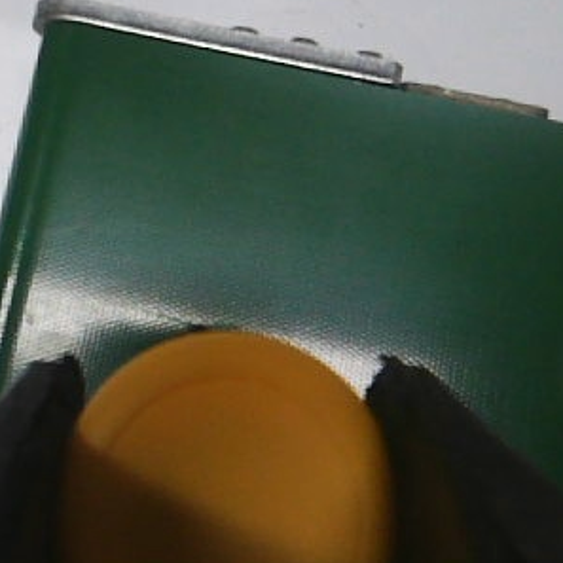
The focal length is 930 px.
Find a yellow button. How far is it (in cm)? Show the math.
Position in the image: (226, 539)
Opposite edges: (63, 519), (391, 519)
Size in the image = 391 - 63 = 328 px
True size: about 3.7 cm
Depth = focal length * true size / size in the image = 930 * 3.7 / 328 = 10.5 cm
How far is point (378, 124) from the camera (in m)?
0.200
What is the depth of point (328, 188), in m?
0.198
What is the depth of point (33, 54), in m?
0.272
